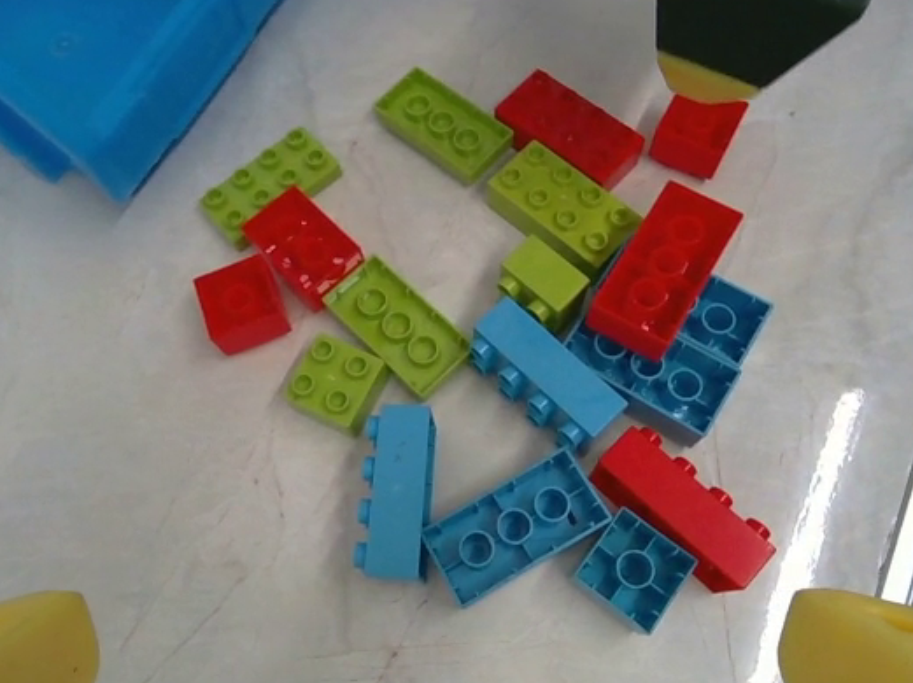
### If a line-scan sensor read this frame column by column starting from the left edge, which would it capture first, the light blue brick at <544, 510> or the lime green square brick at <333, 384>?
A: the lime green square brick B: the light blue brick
A

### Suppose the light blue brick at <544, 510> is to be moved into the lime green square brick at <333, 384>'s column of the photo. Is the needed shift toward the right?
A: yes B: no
B

